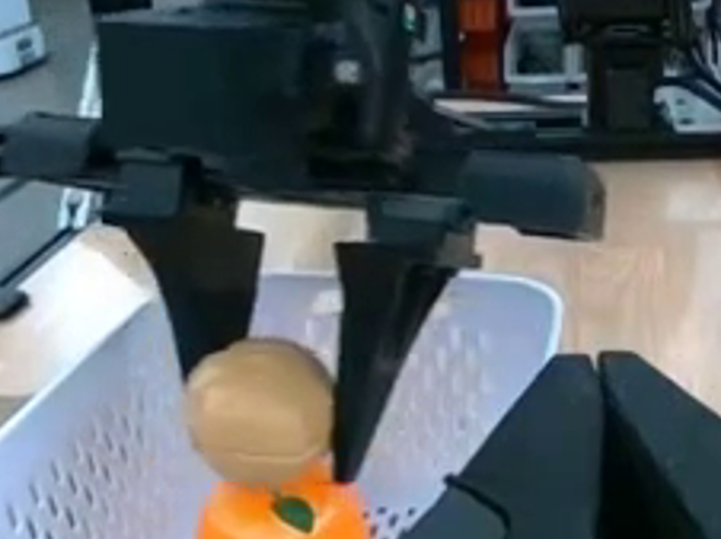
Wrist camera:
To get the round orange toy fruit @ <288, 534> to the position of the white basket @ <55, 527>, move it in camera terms 6.9 cm to the left, 0.1 cm up and 0.1 cm forward.
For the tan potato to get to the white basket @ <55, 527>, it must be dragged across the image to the left.
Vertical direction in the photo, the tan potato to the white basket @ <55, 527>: down.
